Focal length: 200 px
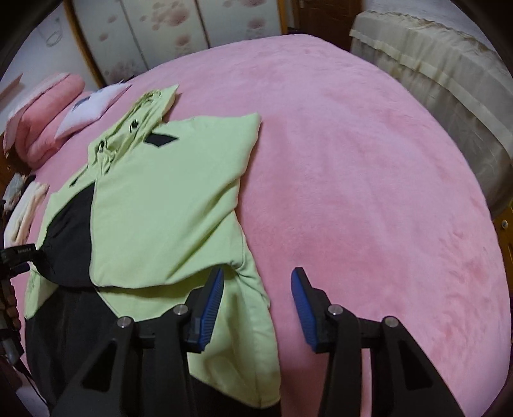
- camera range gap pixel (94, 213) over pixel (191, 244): 6.7 cm
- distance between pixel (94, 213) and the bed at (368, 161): 37.4 cm
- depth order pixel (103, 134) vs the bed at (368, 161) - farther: Pixel (103, 134)
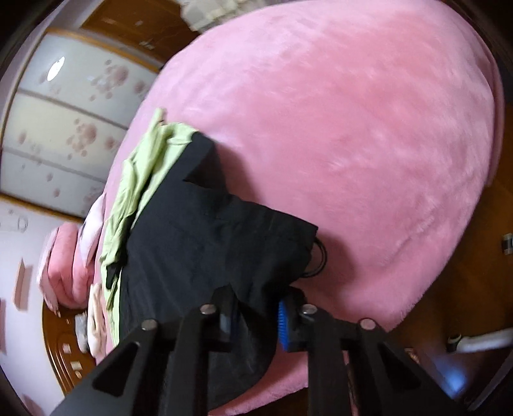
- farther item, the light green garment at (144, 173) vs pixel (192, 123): The light green garment at (144, 173)
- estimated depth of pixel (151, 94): 83.7 cm
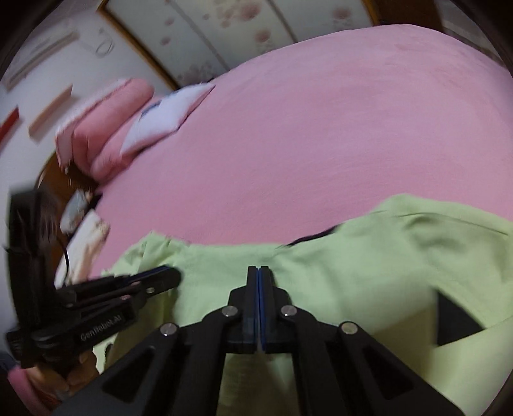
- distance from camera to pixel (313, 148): 17.1 cm
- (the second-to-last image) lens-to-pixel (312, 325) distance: 6.5 cm
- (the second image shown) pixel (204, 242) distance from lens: 14.6 cm
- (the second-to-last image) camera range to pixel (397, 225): 8.1 cm
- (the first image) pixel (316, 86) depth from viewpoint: 29.8 cm
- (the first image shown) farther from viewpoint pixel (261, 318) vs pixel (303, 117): Pixel (303, 117)
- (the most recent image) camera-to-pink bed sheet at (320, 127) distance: 18.3 cm
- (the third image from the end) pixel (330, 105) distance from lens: 25.3 cm
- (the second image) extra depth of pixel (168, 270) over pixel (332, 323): 11.0 cm
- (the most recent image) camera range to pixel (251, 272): 11.6 cm
